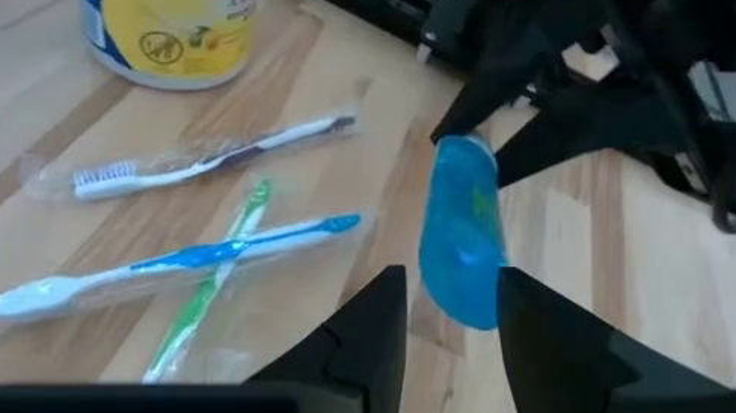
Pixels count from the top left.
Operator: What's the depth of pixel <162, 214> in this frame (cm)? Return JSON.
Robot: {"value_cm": 28.6}
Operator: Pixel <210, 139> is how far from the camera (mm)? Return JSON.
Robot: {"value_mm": 329}
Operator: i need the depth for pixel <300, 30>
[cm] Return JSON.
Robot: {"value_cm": 43.0}
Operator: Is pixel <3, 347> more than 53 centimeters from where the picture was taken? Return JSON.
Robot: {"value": false}
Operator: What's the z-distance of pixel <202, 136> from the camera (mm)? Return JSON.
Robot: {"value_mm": 329}
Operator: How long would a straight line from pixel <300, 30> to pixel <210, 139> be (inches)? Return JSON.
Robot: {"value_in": 6.1}
